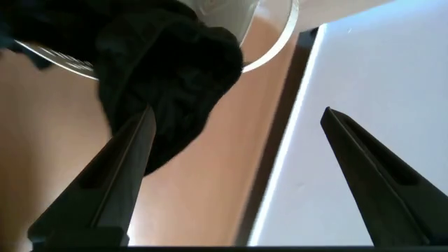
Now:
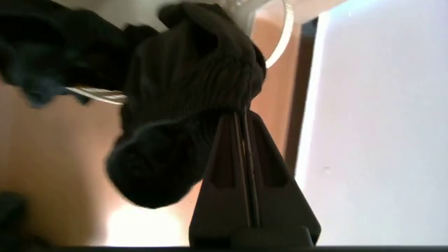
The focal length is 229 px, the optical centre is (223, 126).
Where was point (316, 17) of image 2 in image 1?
[316, 28]
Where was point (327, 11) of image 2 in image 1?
[328, 24]
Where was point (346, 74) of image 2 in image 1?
[336, 91]
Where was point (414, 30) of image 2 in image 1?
[414, 57]
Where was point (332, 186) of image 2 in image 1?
[302, 206]
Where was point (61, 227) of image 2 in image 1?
out of view
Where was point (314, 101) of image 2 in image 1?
[298, 114]
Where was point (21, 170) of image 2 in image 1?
out of view
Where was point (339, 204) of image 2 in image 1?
[305, 226]
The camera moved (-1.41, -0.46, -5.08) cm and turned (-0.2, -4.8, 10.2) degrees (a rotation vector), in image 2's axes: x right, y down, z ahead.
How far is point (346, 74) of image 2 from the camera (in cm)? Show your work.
In image 1: (336, 91)
Lens distortion: small
Without the rotation = (336, 91) rotated by (0.2, 4.8, -10.2) degrees = (352, 66)
Shift in y = 66 − 74 = -8 px, too small to triangulate
Depth ≈ 56.7 cm
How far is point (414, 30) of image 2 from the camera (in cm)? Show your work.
In image 1: (414, 57)
Lens distortion: small
Without the rotation = (414, 57) rotated by (0.2, 4.8, -10.2) degrees = (432, 14)
Shift in x = 432 − 414 = 18 px
Pixels from centre = 432 − 223 = 209 px
Depth = (focal length × move right − pixels from centre × move ahead) ÷ shift = (229 × (-1.41) − 209 × (-5.08)) ÷ 18 = (-322.89 − (-1061.72)) ÷ 18 = 738.83 ÷ 18 = 41.0 cm
